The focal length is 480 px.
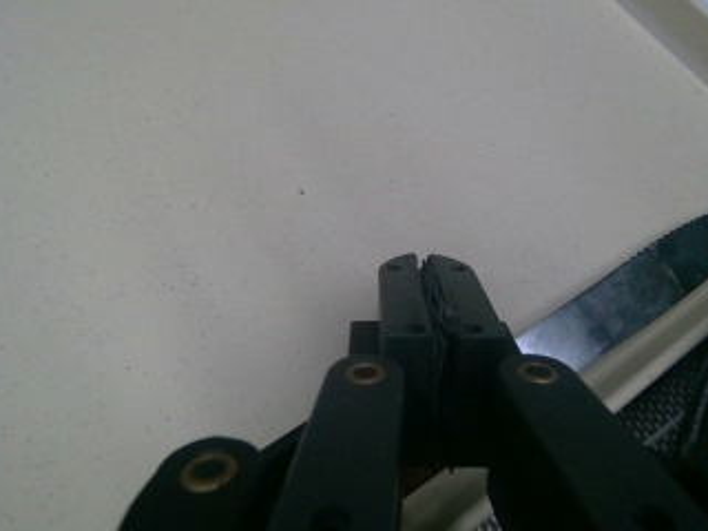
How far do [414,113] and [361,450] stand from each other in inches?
4.19

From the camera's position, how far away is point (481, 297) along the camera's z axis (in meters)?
0.083

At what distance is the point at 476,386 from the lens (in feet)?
0.243

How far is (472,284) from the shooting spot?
87 mm

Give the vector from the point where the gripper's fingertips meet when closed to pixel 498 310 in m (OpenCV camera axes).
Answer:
(0.020, 0.005, 0.004)

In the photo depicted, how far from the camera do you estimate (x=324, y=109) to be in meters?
0.136

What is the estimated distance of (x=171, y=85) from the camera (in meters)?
0.135

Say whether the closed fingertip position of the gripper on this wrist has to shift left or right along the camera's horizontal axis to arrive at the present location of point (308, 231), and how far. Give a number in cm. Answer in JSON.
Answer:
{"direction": "left", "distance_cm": 2.6}

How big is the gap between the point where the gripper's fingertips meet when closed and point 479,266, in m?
0.020

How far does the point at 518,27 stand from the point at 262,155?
95 mm

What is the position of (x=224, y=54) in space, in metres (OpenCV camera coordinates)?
(-0.037, -0.061, 0.141)

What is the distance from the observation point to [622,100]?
0.477 feet

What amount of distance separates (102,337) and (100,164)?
4.5 cm

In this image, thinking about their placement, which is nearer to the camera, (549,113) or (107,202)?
(107,202)

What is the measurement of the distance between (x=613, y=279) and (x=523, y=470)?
7.4 cm

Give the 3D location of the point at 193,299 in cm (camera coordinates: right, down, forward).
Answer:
(-3.7, 0.8, 11.3)

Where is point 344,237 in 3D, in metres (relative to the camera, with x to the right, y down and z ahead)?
(-0.002, -0.007, 0.121)

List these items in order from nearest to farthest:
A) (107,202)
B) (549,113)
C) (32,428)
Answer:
(32,428) < (107,202) < (549,113)

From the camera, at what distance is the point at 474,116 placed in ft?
0.455

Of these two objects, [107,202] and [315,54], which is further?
[315,54]

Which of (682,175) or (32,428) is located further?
(682,175)

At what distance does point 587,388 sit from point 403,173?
80mm

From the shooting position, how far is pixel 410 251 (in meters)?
0.121

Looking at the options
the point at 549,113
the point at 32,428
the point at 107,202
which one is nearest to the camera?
the point at 32,428

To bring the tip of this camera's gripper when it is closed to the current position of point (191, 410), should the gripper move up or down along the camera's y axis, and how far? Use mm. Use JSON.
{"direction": "down", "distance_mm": 24}

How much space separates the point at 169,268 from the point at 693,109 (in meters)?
0.161

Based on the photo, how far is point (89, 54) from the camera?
0.452 feet
